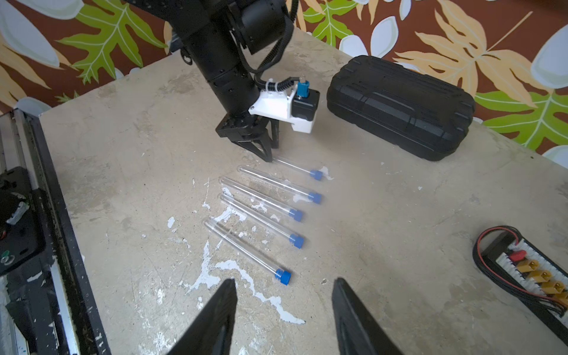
camera depth of the tube at [281, 274]:
0.27 m
alignment offset from the gripper's centerline to the black case at [417, 111]:
0.23 m right, 0.03 m up
the blue stopper at [314, 196] sideways distance from gripper:
0.05 m right
the black case at [417, 111] depth value:
0.34 m
